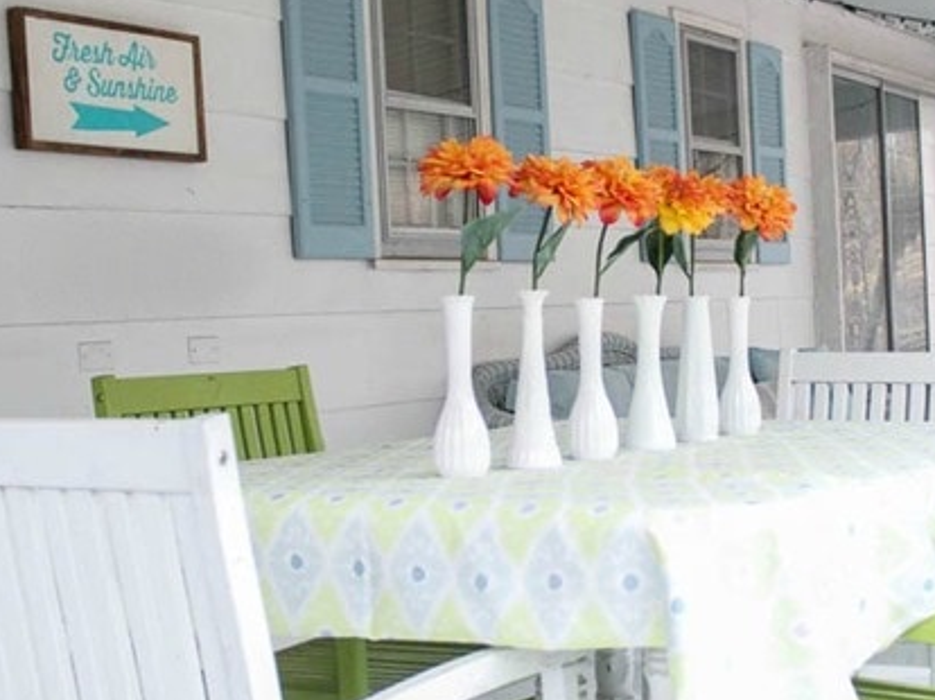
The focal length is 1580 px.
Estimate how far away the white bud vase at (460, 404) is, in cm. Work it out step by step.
Opposite edges: (461, 294), (461, 478)
Actual span ≈ 25.0 cm
Span in pixels = 478 - 294 = 184 px
Distance from the camera = focal length * actual span / span in pixels = 1580 * 25.0 / 184 = 214.7 cm
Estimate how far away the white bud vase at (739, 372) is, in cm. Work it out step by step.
Opposite edges: (741, 294), (741, 436)
Actual span ≈ 24.4 cm
Span in pixels = 436 - 294 = 142 px
Distance from the camera = focal length * actual span / span in pixels = 1580 * 24.4 / 142 = 271.5 cm
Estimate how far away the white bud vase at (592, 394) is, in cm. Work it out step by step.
Opposite edges: (594, 296), (594, 460)
Actual span ≈ 24.3 cm
Span in pixels = 460 - 296 = 164 px
Distance from the camera = focal length * actual span / span in pixels = 1580 * 24.3 / 164 = 234.1 cm
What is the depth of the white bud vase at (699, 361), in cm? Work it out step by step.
Opposite edges: (698, 294), (697, 444)
Actual span ≈ 25.2 cm
Span in pixels = sqrt((698 - 697)^2 + (444 - 294)^2) = 150 px
Distance from the camera = focal length * actual span / span in pixels = 1580 * 25.2 / 150 = 265.4 cm
